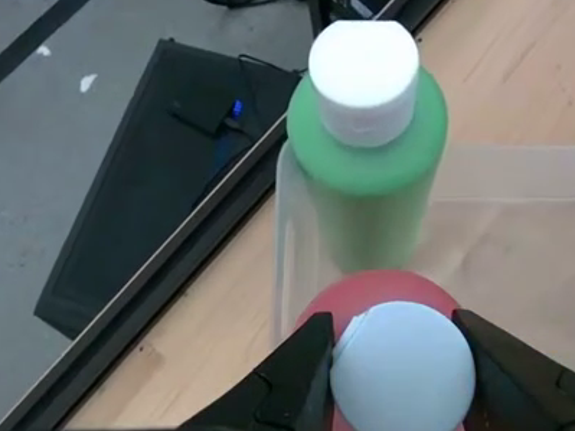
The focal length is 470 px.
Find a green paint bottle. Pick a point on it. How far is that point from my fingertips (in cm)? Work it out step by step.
Where the fingertips would meet: at (388, 327), depth ≈ 11.0 cm
Green paint bottle: at (368, 105), depth ≈ 11.5 cm
Ahead = object depth - fingertip depth = 11.5 - 11.0 = 0.5 cm
Right of the fingertips ≈ -0.5 cm
Down from the fingertips ≈ -5.3 cm
Total distance = √(ahead² + right² + down²) = √(0.5² + (-0.5)² + (-5.3)²) = 5.3 cm
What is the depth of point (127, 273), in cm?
58.0
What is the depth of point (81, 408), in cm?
24.4
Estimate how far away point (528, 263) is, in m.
0.265
